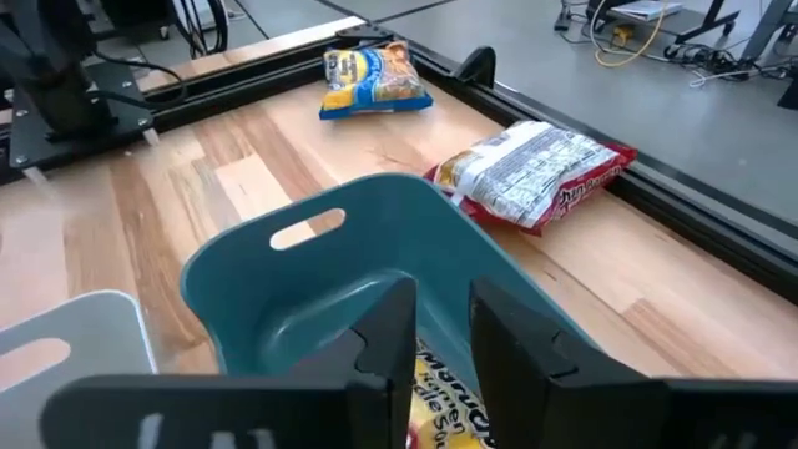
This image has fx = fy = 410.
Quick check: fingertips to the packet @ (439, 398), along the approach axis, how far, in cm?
5.6 cm.
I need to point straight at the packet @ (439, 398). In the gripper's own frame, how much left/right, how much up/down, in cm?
0.5 cm to the right, then 8.6 cm down.
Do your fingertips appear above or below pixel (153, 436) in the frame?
Above.
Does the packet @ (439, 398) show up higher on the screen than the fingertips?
No.
